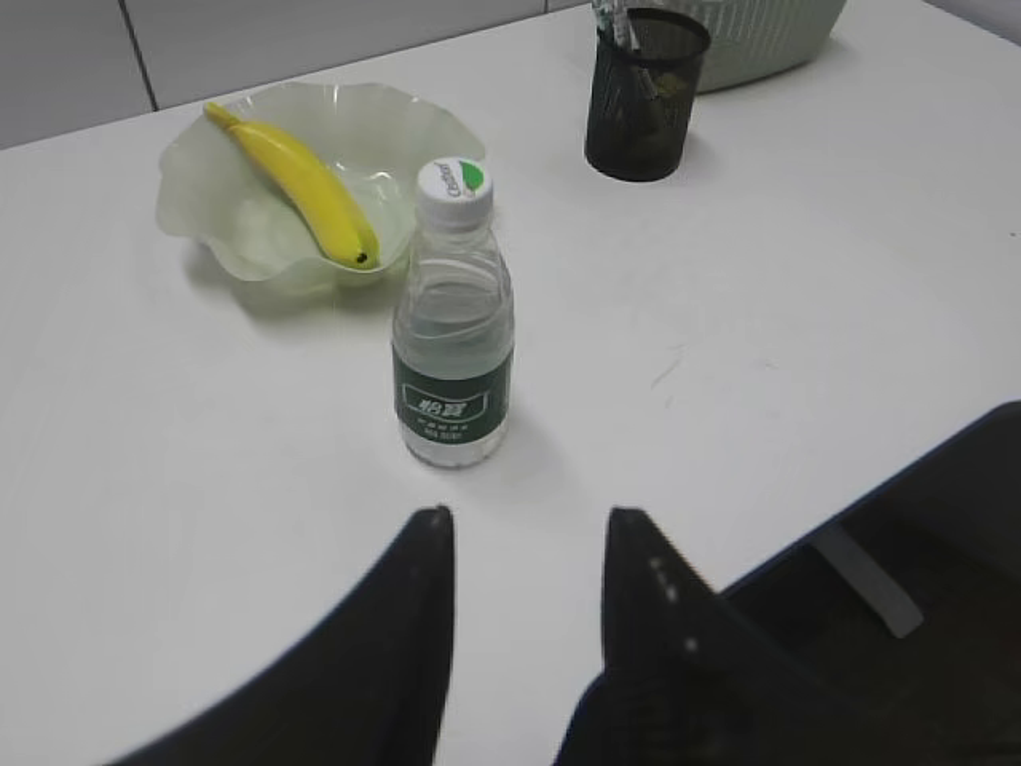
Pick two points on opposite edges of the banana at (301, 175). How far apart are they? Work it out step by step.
Physical span ≈ 3.1 cm
Edge pixels: (284, 190), (320, 160)
Span in pixels = sqrt((320 - 284)^2 + (190 - 160)^2) = 47 px
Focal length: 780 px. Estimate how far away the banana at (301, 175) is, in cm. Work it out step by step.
Distance = focal length * physical span / span in pixels = 780 * 3.1 / 47 = 51.4 cm
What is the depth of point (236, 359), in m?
0.467
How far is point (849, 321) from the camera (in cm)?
50.9
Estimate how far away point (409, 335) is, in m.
0.353
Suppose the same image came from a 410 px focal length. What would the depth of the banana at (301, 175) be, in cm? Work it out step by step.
Distance = focal length * physical span / span in pixels = 410 * 3.1 / 47 = 27.0 cm
